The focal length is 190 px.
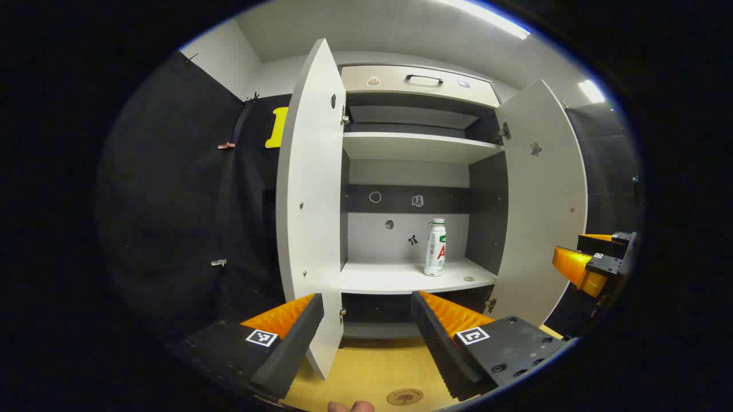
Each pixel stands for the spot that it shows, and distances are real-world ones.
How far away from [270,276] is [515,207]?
45.64 inches

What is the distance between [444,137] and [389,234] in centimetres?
46.2

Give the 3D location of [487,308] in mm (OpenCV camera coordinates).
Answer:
(394, 366, 413)

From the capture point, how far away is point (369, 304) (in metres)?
0.66

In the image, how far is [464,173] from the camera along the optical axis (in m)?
0.70

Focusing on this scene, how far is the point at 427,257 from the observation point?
0.54 meters

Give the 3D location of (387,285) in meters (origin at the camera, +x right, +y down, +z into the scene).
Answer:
(0.063, 0.245, 0.469)

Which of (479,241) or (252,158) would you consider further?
(252,158)

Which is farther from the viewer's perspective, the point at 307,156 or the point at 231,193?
the point at 231,193

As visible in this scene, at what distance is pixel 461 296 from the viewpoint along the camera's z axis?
61.4 cm

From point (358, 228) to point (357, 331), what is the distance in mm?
444

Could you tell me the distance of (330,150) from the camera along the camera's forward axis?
342mm

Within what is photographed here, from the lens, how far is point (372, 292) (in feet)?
1.43

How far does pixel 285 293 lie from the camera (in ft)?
0.62

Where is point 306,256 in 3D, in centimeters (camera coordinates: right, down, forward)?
(-8.2, 7.5, 23.5)

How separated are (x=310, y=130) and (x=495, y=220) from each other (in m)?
0.60

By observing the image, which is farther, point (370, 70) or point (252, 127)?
point (252, 127)

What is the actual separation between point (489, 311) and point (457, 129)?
31.94 inches

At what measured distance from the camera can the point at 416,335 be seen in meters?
0.45

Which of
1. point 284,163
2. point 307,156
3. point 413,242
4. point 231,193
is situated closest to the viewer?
point 284,163

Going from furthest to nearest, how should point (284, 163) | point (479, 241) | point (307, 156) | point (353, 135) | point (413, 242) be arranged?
point (413, 242)
point (479, 241)
point (353, 135)
point (307, 156)
point (284, 163)

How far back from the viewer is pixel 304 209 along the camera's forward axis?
23.3 centimetres

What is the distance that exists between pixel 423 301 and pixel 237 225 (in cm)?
102.6
